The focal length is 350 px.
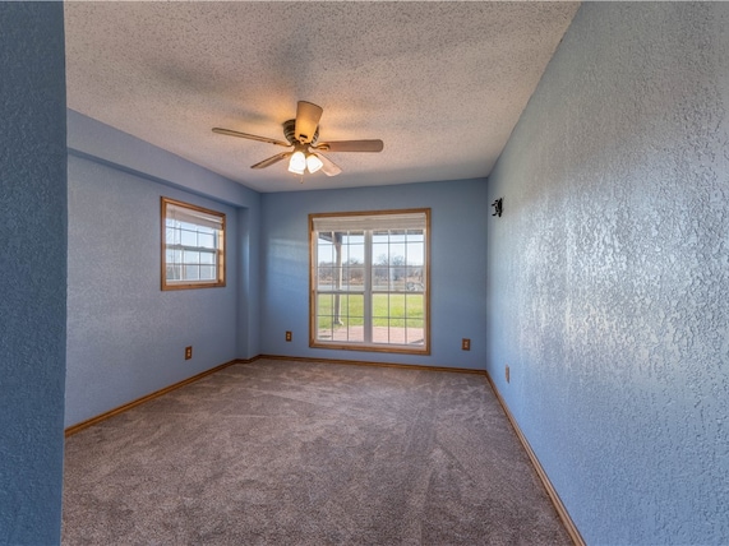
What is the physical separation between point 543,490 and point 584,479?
556 mm

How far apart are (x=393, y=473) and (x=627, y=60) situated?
7.26 feet

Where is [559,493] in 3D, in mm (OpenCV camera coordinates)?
(966, 1093, 1754)

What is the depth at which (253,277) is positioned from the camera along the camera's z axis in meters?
4.65

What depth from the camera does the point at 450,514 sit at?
1743 mm

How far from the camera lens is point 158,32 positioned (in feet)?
5.23

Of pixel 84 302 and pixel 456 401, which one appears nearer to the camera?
pixel 84 302

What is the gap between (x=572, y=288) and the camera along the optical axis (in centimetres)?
161

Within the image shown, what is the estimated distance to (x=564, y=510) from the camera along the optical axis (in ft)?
5.52

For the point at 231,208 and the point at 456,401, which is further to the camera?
the point at 231,208

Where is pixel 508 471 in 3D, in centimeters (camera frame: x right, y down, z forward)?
(86, 119, 211)

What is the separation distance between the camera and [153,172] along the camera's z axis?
10.0ft

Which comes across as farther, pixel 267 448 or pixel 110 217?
pixel 110 217

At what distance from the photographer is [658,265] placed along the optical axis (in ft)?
3.31

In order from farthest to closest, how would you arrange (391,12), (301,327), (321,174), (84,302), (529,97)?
(301,327), (321,174), (84,302), (529,97), (391,12)

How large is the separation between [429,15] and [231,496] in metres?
2.55

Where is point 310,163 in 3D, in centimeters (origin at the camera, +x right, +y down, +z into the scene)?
(-40, -80, 254)

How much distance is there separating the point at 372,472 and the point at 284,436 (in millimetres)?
757

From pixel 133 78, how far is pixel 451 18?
5.80 ft

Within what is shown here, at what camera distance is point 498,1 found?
1454 millimetres

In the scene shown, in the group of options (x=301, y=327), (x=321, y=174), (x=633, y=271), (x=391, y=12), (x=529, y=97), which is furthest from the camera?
(x=301, y=327)

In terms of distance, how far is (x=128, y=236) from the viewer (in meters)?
3.00

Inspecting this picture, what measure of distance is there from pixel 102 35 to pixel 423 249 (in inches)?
140
